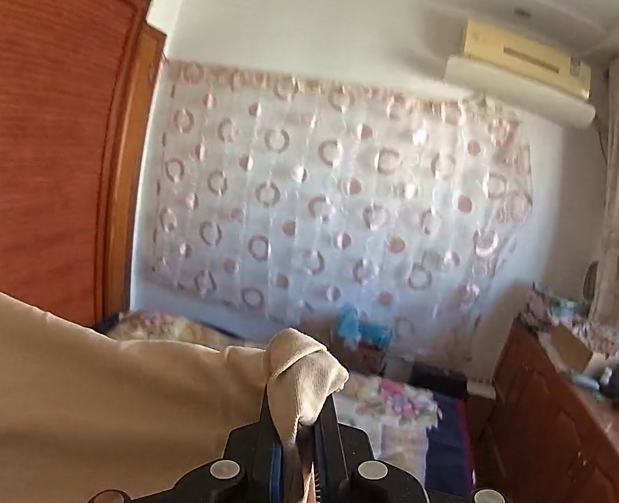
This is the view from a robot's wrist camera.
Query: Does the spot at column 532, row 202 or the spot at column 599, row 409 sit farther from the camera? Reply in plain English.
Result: The spot at column 532, row 202 is the farther one.
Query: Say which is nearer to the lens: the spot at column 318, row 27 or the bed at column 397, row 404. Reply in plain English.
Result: The bed at column 397, row 404 is closer.
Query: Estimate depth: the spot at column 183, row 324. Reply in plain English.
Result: 1.54 metres or so.
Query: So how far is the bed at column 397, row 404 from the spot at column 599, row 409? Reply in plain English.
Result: They're about 0.80 metres apart.
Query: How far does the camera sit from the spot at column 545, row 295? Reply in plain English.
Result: 1.72 metres, roughly.
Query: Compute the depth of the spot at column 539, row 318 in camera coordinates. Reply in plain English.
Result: 1.71 metres or so.
